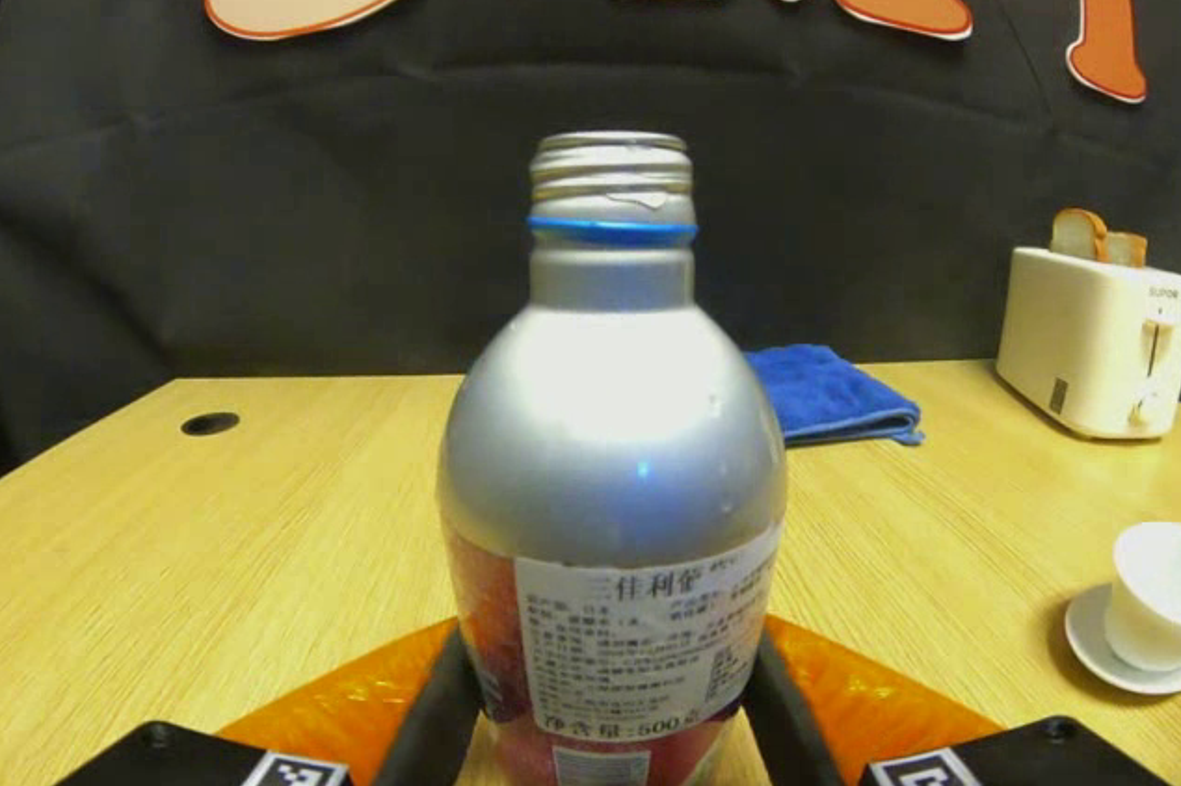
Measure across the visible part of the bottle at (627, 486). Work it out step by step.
Physical span ~ 5.4 cm
Opposite edges: (437, 486), (785, 486)
Span in the image = 785 - 437 = 348 px
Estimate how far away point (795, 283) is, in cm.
50.1
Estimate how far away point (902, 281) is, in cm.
51.7
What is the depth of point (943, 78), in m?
0.427
